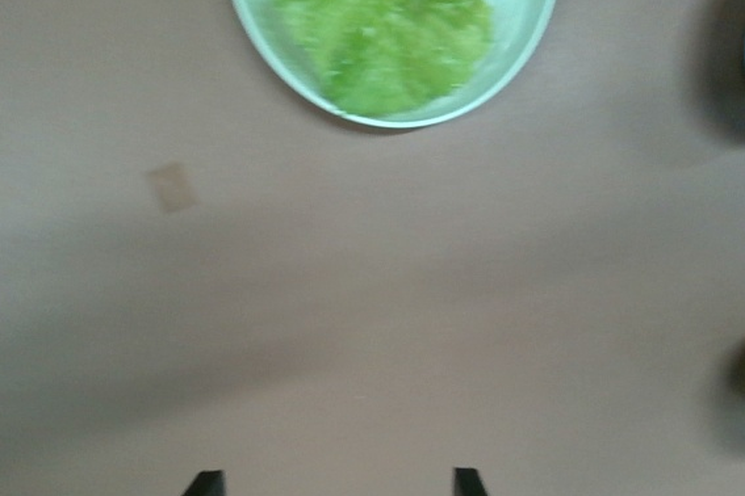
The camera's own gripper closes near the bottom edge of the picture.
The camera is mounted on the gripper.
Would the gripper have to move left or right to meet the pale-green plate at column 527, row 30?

Right

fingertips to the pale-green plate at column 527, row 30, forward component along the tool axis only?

6.9 in

